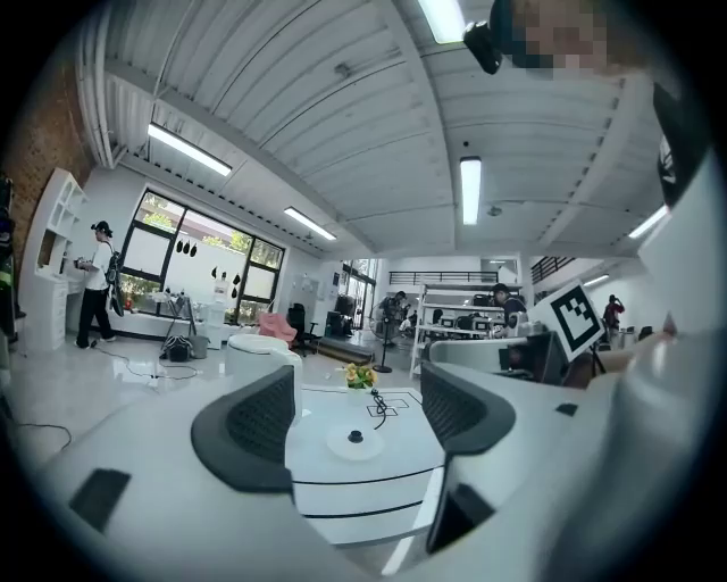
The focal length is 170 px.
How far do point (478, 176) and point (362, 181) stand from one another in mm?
1437

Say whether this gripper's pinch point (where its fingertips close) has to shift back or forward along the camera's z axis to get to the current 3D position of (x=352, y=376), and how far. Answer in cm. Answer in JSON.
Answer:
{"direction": "forward", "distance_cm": 44.3}

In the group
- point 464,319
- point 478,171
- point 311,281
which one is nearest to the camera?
point 478,171

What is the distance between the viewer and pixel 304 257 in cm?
460.4

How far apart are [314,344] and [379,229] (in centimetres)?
308.8

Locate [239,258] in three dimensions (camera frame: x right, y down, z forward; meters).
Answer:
(-2.717, -0.605, 3.317)

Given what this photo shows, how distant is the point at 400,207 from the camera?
2.60 metres

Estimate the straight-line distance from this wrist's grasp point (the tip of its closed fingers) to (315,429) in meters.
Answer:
0.45

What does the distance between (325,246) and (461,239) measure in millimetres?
3413

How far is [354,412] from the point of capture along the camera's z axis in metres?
0.49

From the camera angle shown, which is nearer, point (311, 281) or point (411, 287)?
point (311, 281)

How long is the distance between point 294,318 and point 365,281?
274.6 centimetres

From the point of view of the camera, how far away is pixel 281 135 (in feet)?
4.73

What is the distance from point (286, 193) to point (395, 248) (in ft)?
8.64

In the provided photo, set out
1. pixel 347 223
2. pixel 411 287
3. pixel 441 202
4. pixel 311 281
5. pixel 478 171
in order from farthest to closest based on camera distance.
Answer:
1. pixel 411 287
2. pixel 311 281
3. pixel 347 223
4. pixel 441 202
5. pixel 478 171

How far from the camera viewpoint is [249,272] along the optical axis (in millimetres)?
3550

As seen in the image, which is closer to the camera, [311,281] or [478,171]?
[478,171]

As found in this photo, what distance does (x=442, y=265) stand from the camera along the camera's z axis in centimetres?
593.7

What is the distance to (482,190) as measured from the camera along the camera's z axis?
1.83 meters

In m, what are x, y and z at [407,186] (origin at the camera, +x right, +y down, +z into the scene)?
(0.619, -1.347, 2.107)

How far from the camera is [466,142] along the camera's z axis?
126.1 cm

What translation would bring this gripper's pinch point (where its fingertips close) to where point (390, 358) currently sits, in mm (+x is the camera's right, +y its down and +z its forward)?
(663, 1665, 3724)

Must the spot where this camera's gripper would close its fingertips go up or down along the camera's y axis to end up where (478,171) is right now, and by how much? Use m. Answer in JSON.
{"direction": "up", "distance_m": 1.122}

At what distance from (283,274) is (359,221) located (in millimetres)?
2321

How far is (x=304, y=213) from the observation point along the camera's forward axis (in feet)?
10.10

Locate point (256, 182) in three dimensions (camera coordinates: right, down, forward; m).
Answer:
(-1.662, -1.633, 2.216)

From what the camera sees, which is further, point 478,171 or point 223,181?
point 223,181
